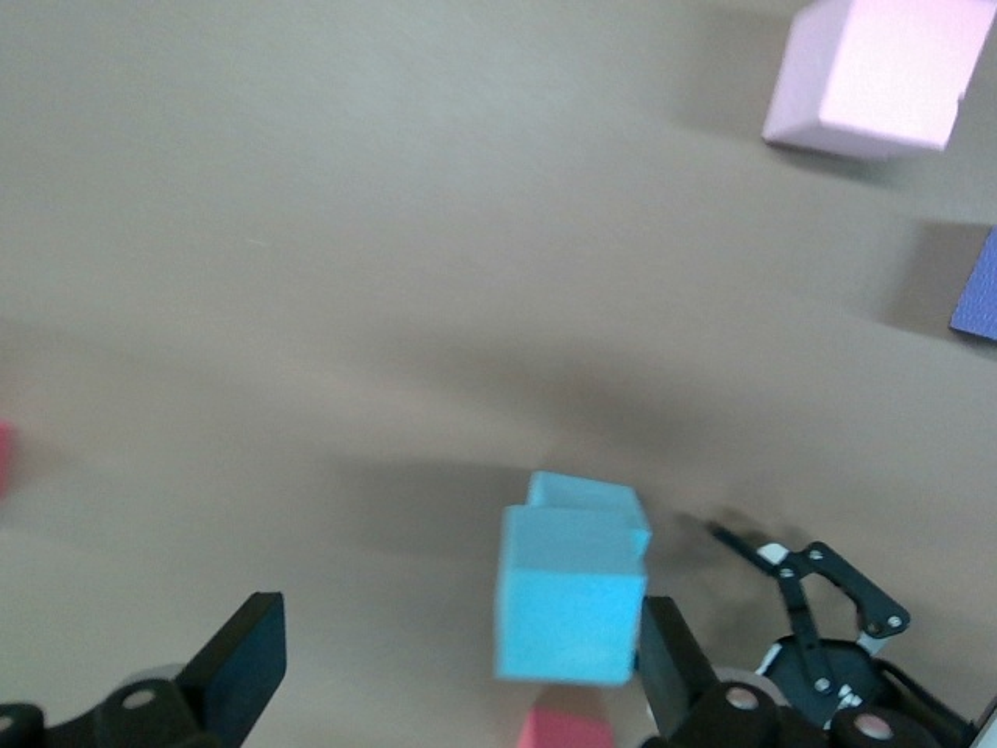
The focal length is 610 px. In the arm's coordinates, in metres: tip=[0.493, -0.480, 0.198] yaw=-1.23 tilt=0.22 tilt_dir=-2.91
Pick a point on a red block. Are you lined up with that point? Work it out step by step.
Red block: at (541, 725)
Where the gripper would land: (494, 377)
Gap right in the picture: about 0.028 m
Gap up in the picture: about -0.252 m
Picture right, in the arm's axes = (cos(yaw), sin(yaw)) = (cos(-1.23), sin(-1.23)) = (0.334, -0.942)
Picture up, in the arm's axes = (-sin(yaw), cos(yaw)) = (0.942, 0.334)
Move = gap right * picture right + gap up * picture up = 0.028 * (0.334, -0.942) + (-0.252) * (0.942, 0.334) = (-0.228, -0.111) m
Target = tip + move = (0.493, -0.480) + (-0.228, -0.111) = (0.265, -0.591) m
Length of the move = sqrt((-0.228)^2 + (-0.111)^2) = 0.254 m
Lined up (within 0.02 m)? 0.254 >= 0.02, so no
